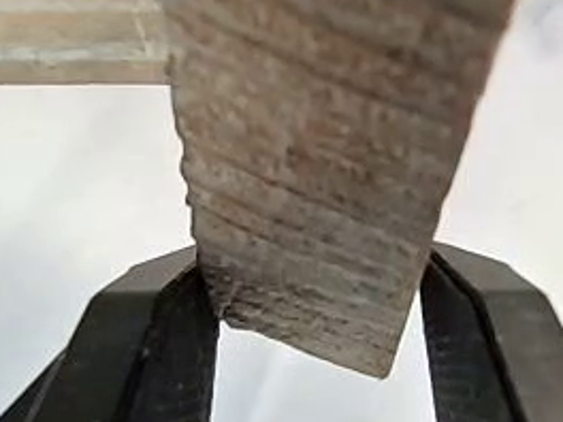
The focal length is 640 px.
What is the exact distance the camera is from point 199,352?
0.282ft

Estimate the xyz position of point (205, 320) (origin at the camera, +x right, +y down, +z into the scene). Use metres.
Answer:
(-0.011, 0.015, 0.091)

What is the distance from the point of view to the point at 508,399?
62 millimetres

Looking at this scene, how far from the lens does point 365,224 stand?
0.241 feet

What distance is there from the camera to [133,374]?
6.6 cm

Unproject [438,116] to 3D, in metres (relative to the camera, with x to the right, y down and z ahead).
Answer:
(0.015, -0.009, 0.061)

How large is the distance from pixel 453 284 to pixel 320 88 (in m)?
0.033

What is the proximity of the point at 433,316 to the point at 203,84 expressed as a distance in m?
0.047

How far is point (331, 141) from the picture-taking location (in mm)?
66

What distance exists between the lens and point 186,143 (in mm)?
72

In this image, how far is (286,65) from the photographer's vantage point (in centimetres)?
6.1

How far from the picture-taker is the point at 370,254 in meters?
0.077

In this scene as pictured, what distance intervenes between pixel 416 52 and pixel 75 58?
0.203ft

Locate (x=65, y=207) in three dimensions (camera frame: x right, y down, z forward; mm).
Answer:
(-59, -1, 177)

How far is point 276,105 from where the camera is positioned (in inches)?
2.55
